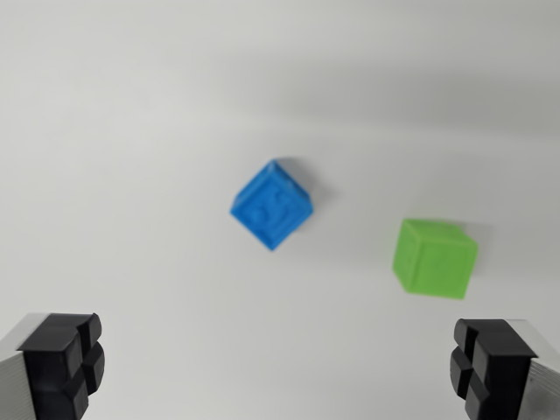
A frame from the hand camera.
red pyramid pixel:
red pyramid not visible
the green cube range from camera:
40.1 centimeters
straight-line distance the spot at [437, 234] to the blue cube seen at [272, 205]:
15.4 centimeters
